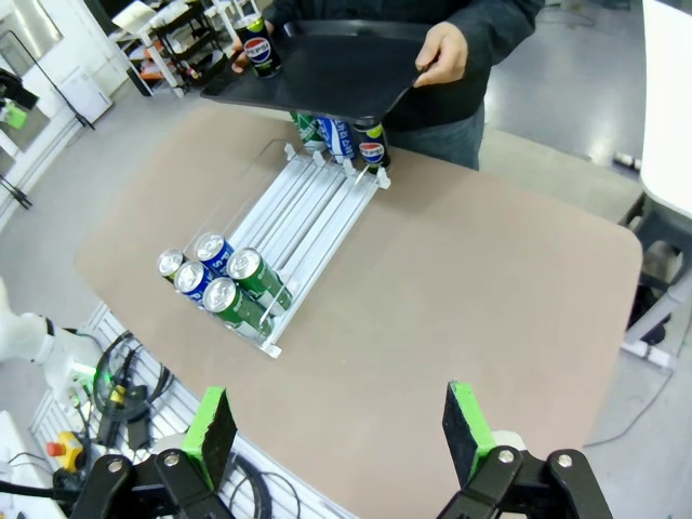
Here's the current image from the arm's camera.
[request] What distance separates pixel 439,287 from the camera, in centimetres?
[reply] Its depth is about 59.3 centimetres.
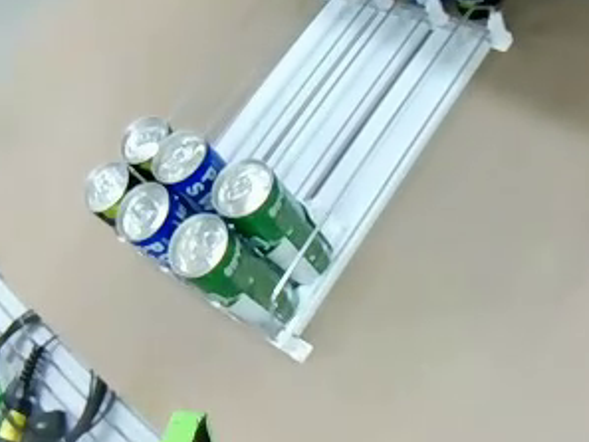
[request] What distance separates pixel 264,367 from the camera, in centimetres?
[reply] Its depth is about 63.2 centimetres.
